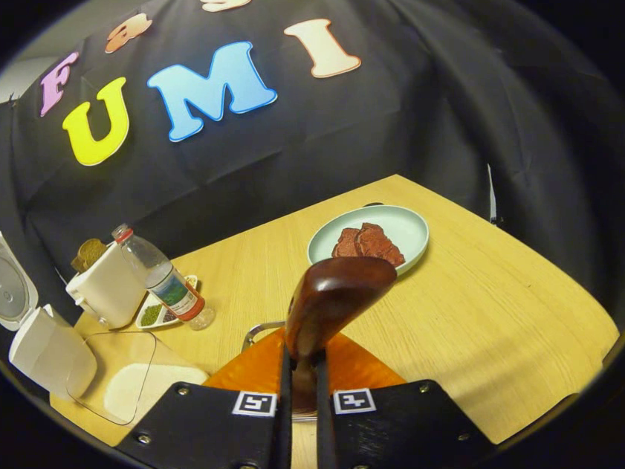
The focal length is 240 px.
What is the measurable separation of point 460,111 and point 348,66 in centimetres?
35.8

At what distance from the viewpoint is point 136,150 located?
559 millimetres

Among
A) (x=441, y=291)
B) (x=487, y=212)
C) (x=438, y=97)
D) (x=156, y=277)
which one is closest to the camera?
(x=441, y=291)

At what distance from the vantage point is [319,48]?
49.3 centimetres

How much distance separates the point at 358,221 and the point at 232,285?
0.277 metres

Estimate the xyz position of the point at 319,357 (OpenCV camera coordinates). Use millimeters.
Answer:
(4, 67, 100)

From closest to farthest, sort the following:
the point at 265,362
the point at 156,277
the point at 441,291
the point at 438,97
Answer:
the point at 265,362, the point at 441,291, the point at 156,277, the point at 438,97

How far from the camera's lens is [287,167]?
25.51 inches

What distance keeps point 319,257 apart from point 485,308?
0.893 feet

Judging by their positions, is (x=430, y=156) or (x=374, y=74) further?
(x=430, y=156)

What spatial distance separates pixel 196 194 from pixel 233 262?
1.004ft

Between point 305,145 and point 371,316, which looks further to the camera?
point 305,145

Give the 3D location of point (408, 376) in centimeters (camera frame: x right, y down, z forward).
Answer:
(9.4, 15.6, 17.7)

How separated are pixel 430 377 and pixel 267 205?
24.94 inches

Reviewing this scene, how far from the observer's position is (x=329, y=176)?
66.8 cm

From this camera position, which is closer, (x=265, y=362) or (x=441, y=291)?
(x=265, y=362)

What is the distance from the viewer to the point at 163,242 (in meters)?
0.710

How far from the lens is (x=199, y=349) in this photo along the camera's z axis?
298 mm

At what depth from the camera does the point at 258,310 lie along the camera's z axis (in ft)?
1.139

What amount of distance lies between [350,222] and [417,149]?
0.419 m

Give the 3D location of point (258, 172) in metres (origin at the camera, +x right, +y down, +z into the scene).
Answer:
(-0.154, -0.202, 0.647)

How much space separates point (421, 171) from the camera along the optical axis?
2.215 feet

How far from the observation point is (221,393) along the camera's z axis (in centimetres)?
6.3
